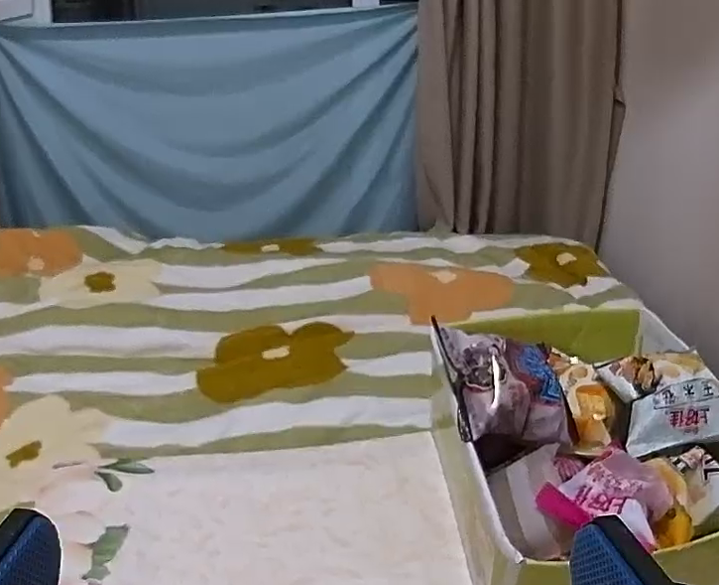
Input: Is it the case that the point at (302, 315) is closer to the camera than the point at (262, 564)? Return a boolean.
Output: False
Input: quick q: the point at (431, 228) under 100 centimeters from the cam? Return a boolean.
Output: False
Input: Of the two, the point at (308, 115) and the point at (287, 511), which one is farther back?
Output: point at (308, 115)
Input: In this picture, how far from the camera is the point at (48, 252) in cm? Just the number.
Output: 135
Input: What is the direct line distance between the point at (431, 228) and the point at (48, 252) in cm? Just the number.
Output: 104
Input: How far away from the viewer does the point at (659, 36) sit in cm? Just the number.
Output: 142
